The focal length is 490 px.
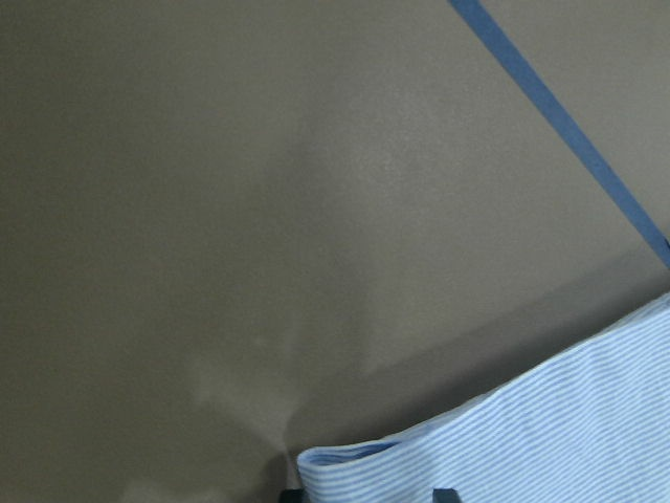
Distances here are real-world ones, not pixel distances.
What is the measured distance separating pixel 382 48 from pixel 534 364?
13.9cm

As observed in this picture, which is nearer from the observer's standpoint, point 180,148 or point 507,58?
point 180,148

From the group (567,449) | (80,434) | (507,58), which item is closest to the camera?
(80,434)

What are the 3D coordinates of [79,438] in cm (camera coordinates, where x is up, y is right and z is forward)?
(-4.9, -6.9, 13.0)

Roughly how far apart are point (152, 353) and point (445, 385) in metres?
0.107

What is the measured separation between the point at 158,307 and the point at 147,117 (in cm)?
5.2

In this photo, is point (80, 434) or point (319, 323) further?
point (319, 323)

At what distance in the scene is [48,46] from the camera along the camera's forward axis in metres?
0.120

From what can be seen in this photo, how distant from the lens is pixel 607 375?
21.9 centimetres

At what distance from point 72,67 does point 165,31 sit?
2.6 centimetres

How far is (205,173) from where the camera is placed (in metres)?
0.138

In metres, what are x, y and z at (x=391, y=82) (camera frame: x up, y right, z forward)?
(0.057, 0.018, 0.161)

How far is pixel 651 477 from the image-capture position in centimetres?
23.5

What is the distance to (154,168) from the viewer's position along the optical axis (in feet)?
0.439

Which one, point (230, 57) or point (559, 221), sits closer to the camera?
point (230, 57)

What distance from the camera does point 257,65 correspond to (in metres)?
0.142

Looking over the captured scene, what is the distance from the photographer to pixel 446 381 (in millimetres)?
185

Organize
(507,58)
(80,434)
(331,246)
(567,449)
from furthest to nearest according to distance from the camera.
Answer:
(567,449) → (507,58) → (331,246) → (80,434)

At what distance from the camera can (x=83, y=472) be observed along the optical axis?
0.432 feet

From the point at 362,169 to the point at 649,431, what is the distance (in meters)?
0.200

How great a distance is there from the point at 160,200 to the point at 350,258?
0.061 metres

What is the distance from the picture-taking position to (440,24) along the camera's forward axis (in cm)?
16.8

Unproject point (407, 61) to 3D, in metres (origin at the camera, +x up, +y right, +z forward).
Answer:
(0.065, 0.024, 0.164)
